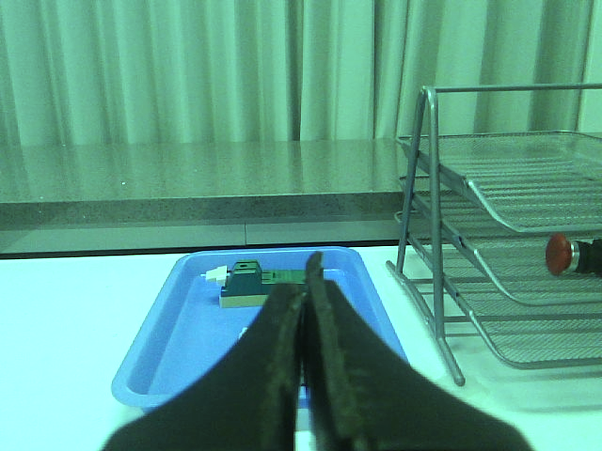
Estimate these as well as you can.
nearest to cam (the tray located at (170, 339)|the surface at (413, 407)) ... The surface at (413, 407).
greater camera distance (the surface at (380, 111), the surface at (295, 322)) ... The surface at (380, 111).
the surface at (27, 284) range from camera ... 66.5cm.
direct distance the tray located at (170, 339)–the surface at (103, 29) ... 106.1cm.
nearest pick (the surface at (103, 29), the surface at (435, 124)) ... The surface at (435, 124).
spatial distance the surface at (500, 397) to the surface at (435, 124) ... 26.5cm.
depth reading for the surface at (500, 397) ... 41.7cm.
